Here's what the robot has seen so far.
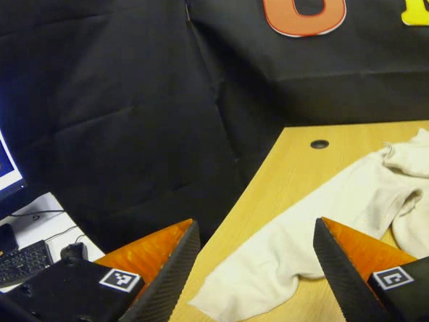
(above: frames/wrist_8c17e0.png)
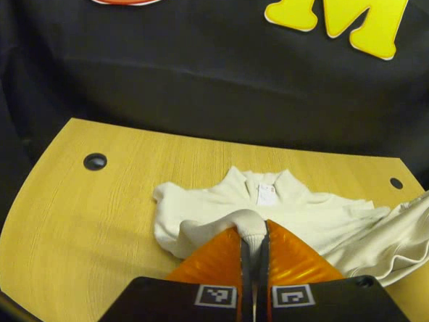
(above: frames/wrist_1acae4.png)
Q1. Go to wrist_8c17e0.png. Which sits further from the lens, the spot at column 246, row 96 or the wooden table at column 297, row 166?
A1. the spot at column 246, row 96

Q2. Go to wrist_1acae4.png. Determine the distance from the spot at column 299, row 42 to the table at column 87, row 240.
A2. 0.476 metres

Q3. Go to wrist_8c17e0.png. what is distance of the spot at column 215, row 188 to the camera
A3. 0.871 metres

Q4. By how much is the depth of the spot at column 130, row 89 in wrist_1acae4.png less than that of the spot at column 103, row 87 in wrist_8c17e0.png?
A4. 0.196 metres

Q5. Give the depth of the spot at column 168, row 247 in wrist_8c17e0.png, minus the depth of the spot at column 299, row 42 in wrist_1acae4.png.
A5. -0.195 metres

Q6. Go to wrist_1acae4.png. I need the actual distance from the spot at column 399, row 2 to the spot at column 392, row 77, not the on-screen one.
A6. 0.187 metres

